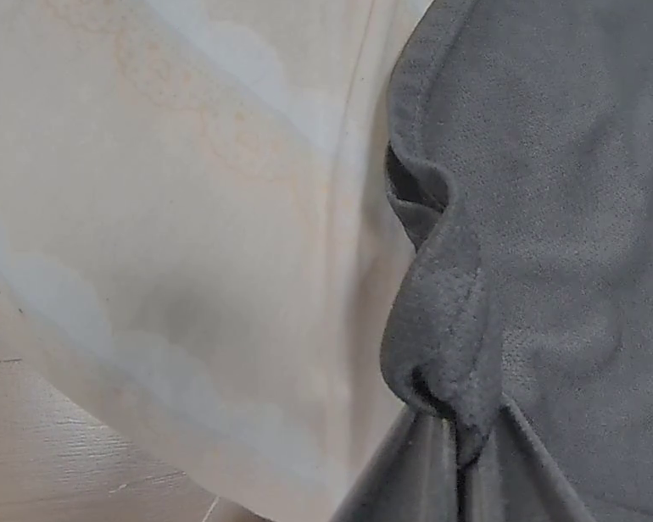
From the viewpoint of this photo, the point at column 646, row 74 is 0.19 metres away.
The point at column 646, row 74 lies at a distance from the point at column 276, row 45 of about 0.22 metres.
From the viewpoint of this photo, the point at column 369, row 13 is 0.13 metres away.
